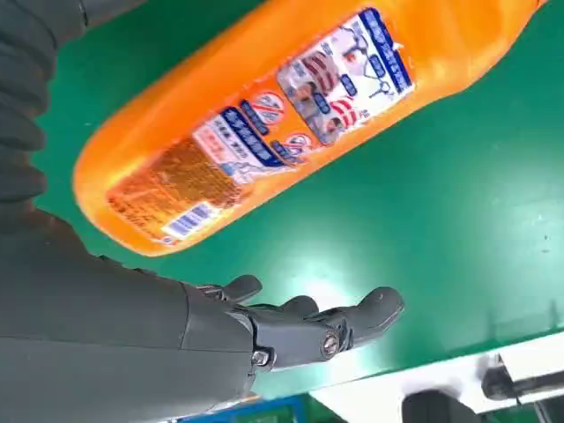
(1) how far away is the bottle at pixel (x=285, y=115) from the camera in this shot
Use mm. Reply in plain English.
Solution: The distance between the lens and the bottle at pixel (x=285, y=115) is 181 millimeters.
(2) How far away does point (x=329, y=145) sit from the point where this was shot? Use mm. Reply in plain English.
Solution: From the lens, point (x=329, y=145) is about 195 millimeters away.
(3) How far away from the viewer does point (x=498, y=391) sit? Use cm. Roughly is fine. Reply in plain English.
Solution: Point (x=498, y=391) appears at a camera distance of 73 centimeters.
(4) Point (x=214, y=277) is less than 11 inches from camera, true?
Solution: no
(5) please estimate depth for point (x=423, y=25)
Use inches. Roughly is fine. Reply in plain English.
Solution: In camera coordinates, point (x=423, y=25) has a depth of 6 inches.
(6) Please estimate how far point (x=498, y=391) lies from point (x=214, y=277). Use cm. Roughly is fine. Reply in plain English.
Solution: Taking depth into account, point (x=498, y=391) and point (x=214, y=277) are 68 centimeters apart.
